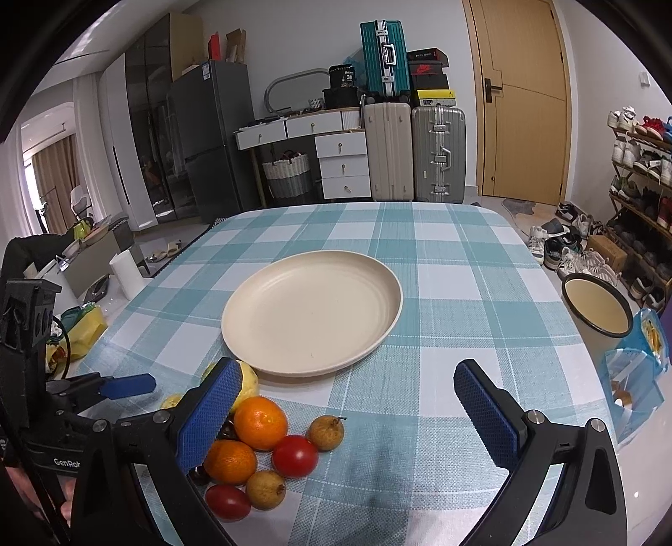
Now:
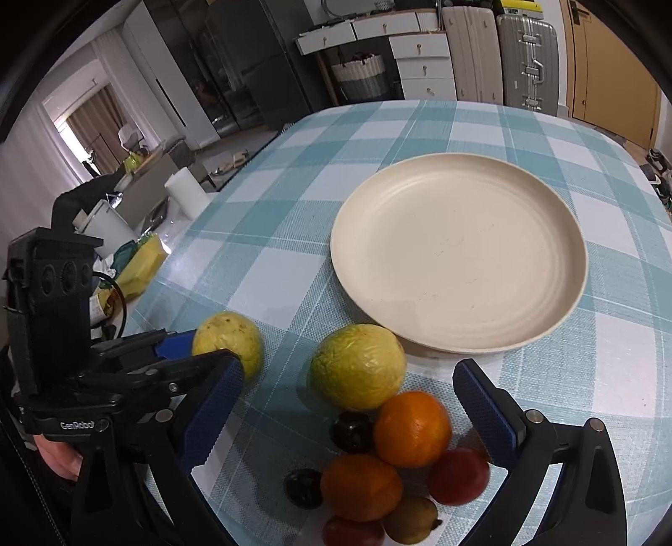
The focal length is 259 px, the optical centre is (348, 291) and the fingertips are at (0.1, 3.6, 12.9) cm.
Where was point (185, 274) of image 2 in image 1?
[123, 340]
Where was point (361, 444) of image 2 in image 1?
[230, 433]
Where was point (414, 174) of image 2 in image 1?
[287, 269]
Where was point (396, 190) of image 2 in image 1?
[274, 281]
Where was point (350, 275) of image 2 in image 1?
[234, 339]
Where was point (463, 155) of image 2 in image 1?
[324, 252]
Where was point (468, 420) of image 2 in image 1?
[308, 425]
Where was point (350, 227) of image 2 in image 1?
[237, 308]
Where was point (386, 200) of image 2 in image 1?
[265, 289]
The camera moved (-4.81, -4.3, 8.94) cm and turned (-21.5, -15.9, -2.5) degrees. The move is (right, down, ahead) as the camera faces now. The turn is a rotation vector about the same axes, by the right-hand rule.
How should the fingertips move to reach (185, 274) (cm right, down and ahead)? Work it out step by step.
Match in image 1: (123, 340)
Lens distortion: too large to triangulate
Depth ≈ 28.2 cm
Right of the camera ≈ -20.7 cm
Down from the camera ≈ -2.2 cm
Offset = (right, down, depth) - fingertips = (-20.7, -2.2, 28.2) - (0.1, 3.6, 12.9) = (-20.8, -5.8, 15.3) cm
Is that point where the fingertips would close? no
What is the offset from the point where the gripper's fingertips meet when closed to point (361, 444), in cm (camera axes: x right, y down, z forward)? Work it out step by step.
Match in image 1: (230, 433)
Lens distortion: too large to triangulate
Depth ≈ 11.4 cm
Right of the camera ≈ 0.7 cm
Down from the camera ≈ 7.7 cm
Offset = (right, down, depth) - fingertips = (0.7, 7.7, 11.4) - (0.1, 3.6, 12.9) = (0.6, 4.1, -1.5) cm
Is that point where the fingertips would close? no
